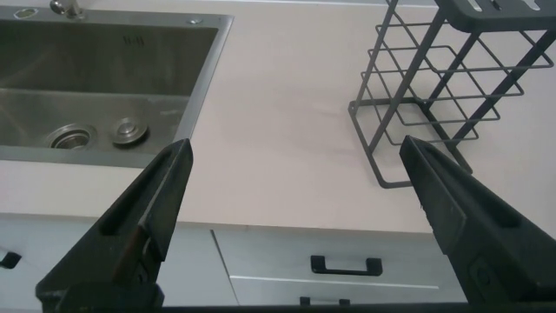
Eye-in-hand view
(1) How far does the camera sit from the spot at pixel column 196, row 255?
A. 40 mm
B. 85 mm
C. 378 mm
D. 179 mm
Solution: C
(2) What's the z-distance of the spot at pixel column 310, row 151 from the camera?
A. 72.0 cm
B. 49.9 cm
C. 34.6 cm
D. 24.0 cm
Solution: C
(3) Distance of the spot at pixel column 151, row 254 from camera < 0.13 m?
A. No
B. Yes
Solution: B
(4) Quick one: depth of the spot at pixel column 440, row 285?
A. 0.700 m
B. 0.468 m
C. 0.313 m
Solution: B
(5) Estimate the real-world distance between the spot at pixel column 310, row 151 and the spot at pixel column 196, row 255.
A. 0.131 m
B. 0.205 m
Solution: B
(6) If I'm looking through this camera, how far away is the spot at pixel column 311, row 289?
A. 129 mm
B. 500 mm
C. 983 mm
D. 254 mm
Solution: B
